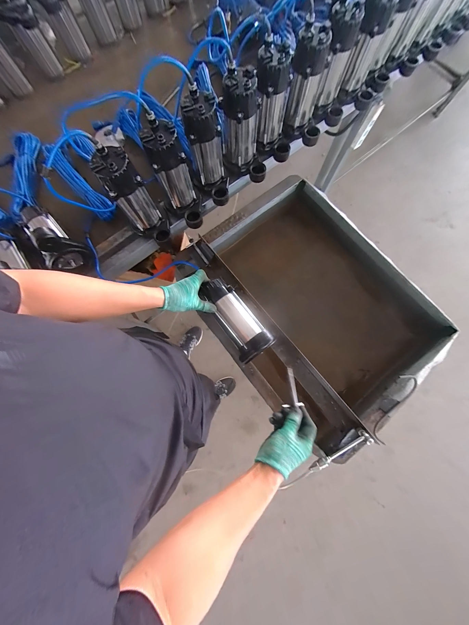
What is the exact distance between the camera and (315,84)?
0.65 m

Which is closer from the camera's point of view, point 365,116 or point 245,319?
point 245,319

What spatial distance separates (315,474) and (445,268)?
2.02 metres

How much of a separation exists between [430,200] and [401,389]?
1881 millimetres

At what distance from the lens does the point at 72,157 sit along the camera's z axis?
0.79 meters

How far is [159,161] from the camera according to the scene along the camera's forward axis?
0.52m

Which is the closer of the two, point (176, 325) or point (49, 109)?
point (49, 109)

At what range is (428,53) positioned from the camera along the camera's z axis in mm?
843

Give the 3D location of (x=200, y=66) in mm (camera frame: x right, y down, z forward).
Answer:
(-127, -927, 780)

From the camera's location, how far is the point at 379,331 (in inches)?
29.52

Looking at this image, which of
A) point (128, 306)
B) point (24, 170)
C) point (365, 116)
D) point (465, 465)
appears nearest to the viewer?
point (128, 306)

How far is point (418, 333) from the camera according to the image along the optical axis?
0.69 m

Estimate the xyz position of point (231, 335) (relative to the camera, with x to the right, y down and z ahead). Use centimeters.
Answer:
(-0.8, 5.9, 53.4)

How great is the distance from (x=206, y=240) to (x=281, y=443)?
0.60 meters

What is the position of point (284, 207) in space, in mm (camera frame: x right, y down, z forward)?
(191, -399, 784)

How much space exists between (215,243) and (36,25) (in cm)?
100.8

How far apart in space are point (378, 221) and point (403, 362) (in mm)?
1515

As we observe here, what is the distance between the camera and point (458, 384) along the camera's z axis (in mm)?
1260

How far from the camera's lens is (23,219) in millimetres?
619

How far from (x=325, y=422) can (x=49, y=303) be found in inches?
30.67

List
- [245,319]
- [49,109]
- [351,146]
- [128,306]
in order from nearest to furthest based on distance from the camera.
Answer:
[128,306], [245,319], [49,109], [351,146]

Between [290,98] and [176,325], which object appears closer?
[290,98]

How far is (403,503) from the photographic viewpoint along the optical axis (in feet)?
5.00
